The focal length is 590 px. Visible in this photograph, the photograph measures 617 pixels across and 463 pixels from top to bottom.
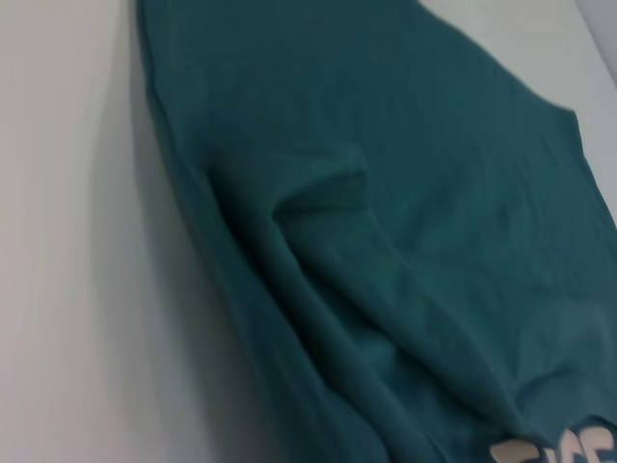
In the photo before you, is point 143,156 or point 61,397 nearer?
point 61,397

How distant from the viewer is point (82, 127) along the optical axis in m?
0.219

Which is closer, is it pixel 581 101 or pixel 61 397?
pixel 61 397

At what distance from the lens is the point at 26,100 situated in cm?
20.7

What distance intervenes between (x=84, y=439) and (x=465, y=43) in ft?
1.570

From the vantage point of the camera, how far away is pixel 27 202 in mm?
192

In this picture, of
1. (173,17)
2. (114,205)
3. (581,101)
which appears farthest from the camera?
(581,101)

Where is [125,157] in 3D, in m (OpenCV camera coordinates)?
(-0.068, -0.030, 0.226)

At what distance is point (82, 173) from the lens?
21.0cm

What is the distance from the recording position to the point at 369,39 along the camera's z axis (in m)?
0.414

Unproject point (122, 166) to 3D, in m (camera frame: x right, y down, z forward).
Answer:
(-0.068, -0.026, 0.223)

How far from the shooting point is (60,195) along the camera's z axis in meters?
0.201

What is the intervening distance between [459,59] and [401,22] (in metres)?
0.077

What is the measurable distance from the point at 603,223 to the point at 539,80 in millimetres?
178

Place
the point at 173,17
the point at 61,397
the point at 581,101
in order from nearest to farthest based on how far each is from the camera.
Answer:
the point at 61,397
the point at 173,17
the point at 581,101

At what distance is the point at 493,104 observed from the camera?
0.517 meters

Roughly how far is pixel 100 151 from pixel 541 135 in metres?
0.467

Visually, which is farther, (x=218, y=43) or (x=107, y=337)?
(x=218, y=43)

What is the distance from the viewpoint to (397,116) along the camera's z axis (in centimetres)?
40.1

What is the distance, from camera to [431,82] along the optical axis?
0.453 m

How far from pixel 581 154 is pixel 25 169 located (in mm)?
578

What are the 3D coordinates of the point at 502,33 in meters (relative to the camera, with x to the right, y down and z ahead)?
(0.213, -0.215, 0.629)

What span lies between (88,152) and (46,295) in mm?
59
